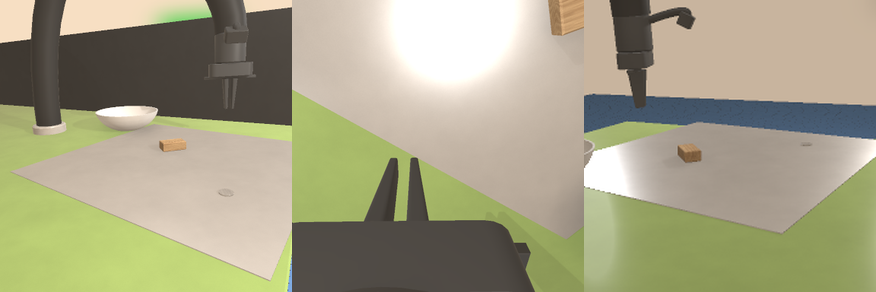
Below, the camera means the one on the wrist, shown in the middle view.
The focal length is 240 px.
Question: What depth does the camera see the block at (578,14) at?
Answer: Approximately 0.169 metres

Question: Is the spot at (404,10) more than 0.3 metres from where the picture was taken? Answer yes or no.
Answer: No

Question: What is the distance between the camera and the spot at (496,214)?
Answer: Approximately 0.276 metres

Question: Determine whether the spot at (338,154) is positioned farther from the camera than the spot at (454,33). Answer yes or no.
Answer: Yes

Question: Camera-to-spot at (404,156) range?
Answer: Approximately 0.235 metres

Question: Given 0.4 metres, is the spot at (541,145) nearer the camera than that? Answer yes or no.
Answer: Yes

